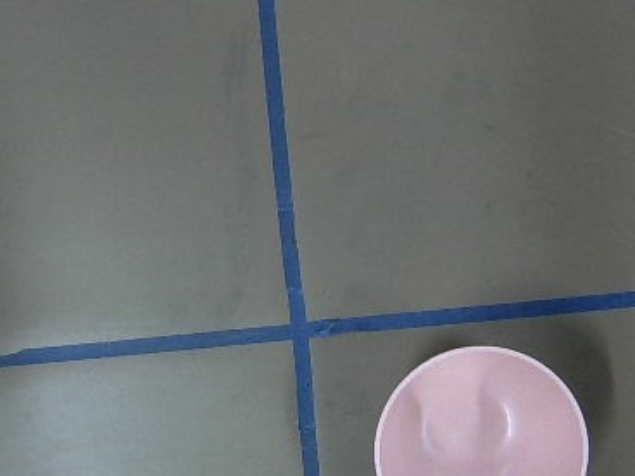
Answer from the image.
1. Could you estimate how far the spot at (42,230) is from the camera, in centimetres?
49.5 centimetres
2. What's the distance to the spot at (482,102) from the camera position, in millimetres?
485 millimetres
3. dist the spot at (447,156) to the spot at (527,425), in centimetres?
17.0 centimetres
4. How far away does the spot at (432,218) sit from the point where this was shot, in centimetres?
48.9 centimetres
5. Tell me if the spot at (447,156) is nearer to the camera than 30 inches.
Yes
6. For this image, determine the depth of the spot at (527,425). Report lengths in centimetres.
48.1 centimetres
